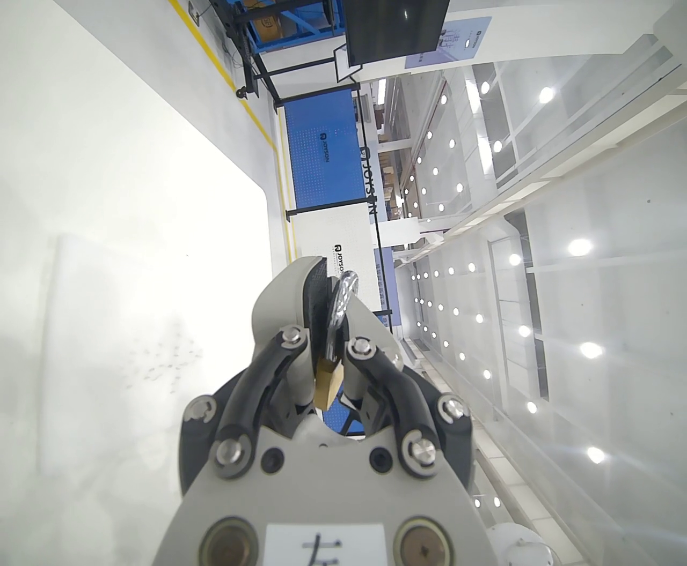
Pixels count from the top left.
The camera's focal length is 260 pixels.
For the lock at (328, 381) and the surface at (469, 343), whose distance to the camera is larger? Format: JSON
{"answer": "surface at (469, 343)"}

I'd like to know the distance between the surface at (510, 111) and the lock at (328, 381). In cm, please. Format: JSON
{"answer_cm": 563.5}

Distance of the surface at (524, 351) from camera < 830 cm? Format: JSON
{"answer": true}

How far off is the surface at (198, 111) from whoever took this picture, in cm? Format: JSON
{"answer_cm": 160.0}

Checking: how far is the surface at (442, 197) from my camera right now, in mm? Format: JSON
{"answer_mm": 5986}

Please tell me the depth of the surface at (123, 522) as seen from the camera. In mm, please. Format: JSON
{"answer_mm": 233}

